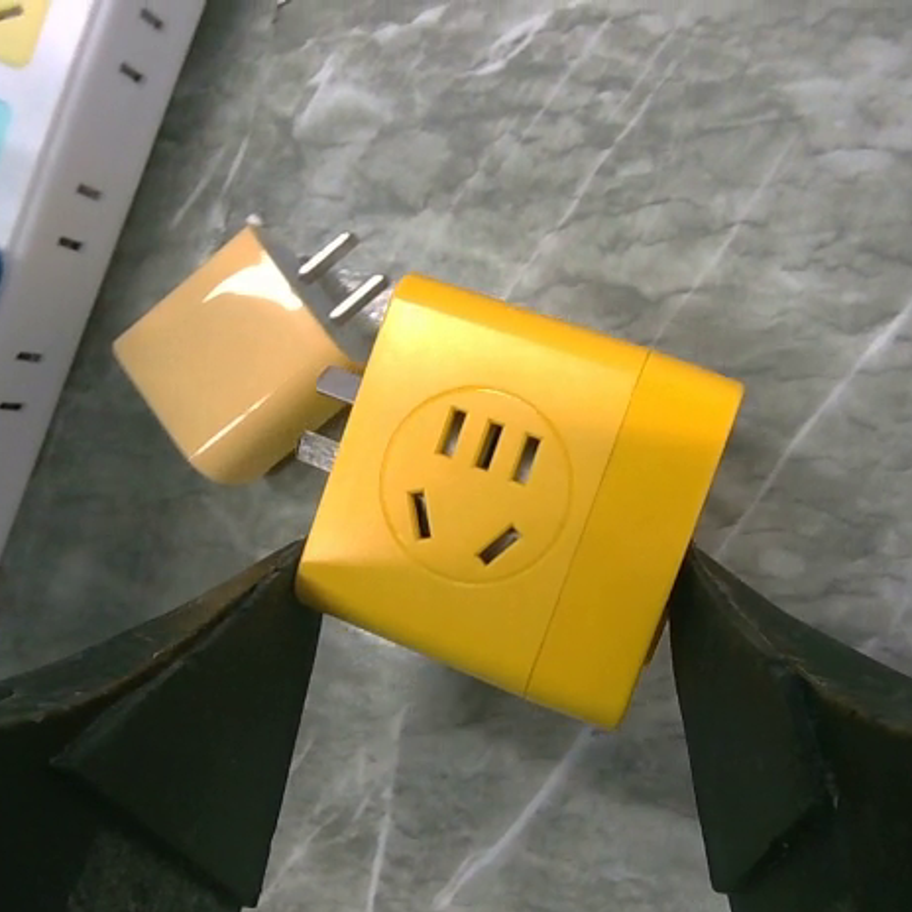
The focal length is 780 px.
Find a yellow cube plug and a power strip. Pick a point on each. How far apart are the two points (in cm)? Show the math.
Yellow cube plug: pixel (525, 466), depth ≈ 12.4 cm
Power strip: pixel (87, 99), depth ≈ 17.0 cm
Offset across the image ≈ 12.7 cm
Depth offset = 17.0 - 12.4 = 4.6 cm
Straight-line distance = √(offset across the image² + depth offset²) = √(12.7² + 4.6²) = 13.5 cm
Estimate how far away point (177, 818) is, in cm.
9.1
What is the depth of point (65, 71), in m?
0.166
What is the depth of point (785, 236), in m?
0.172
